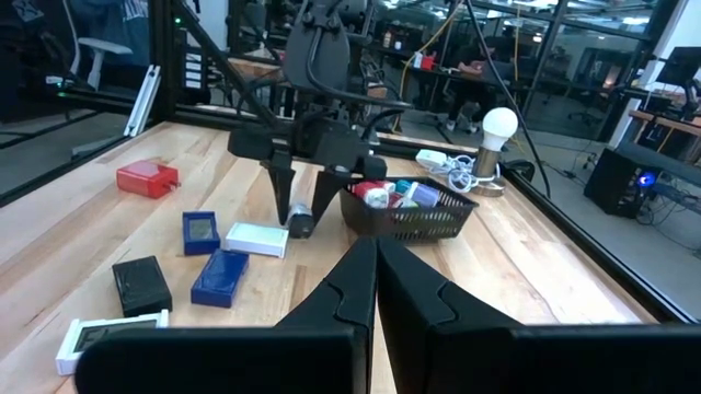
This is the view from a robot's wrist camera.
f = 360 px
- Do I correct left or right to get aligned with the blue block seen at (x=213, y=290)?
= left
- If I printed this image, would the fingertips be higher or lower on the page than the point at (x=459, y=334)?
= higher
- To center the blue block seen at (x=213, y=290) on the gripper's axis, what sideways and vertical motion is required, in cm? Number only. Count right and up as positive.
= -12.6, -12.3
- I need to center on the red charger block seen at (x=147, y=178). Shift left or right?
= left
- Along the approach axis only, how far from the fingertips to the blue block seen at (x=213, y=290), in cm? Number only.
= 15.7
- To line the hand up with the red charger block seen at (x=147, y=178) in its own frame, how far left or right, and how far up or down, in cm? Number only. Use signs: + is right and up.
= -26.1, -7.6
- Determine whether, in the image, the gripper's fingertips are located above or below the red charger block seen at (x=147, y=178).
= below
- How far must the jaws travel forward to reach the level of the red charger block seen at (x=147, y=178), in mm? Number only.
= 321
